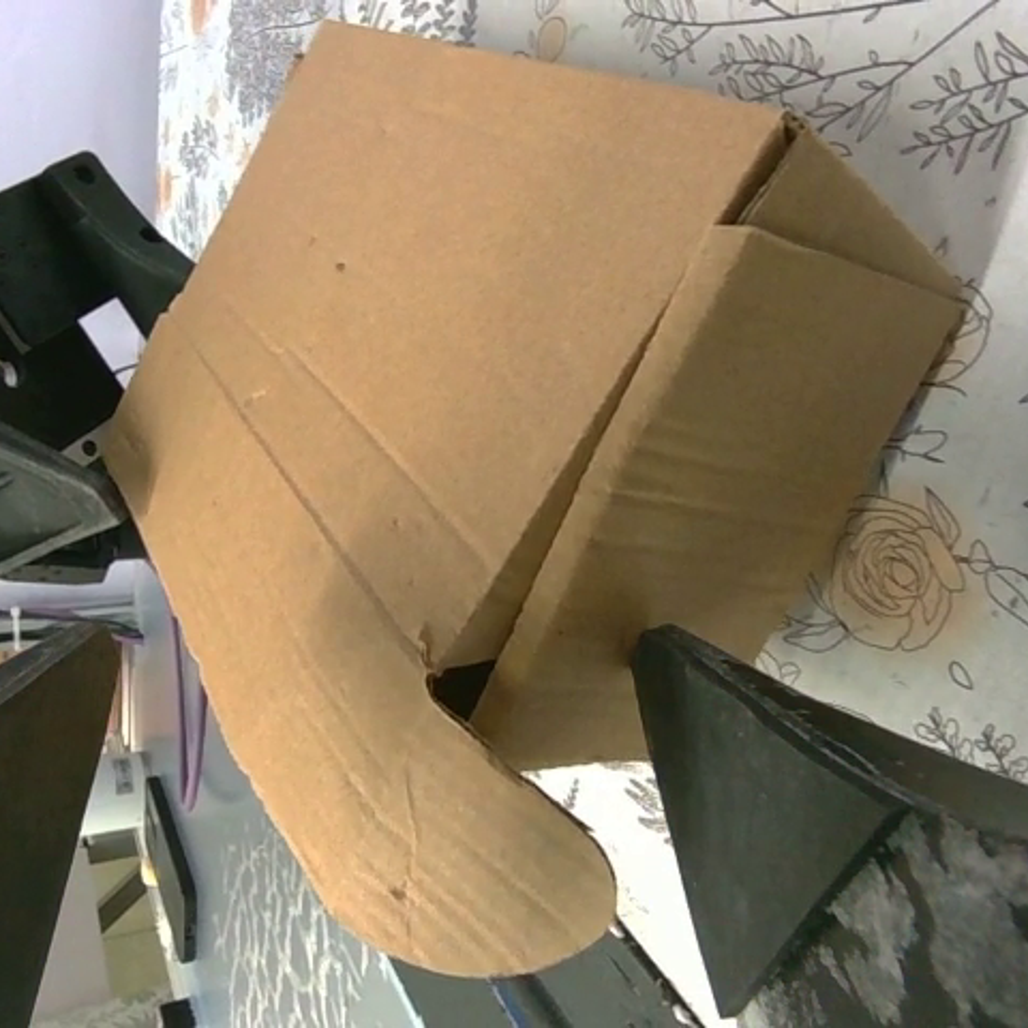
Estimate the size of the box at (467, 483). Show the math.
Real size: about 13.7 cm
Opposite edges: (280, 827), (682, 91)
Size in the image = sqrt((682 - 280)^2 + (827 - 91)^2) = 839 px
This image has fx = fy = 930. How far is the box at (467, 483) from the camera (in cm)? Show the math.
Depth = focal length * real size / size in the image = 930 * 13.7 / 839 = 15.2 cm
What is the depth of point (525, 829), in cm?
13.3
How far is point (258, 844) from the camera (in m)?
0.525
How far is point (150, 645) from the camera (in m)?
0.812
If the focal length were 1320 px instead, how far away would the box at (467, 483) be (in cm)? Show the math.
Depth = focal length * real size / size in the image = 1320 * 13.7 / 839 = 21.6 cm
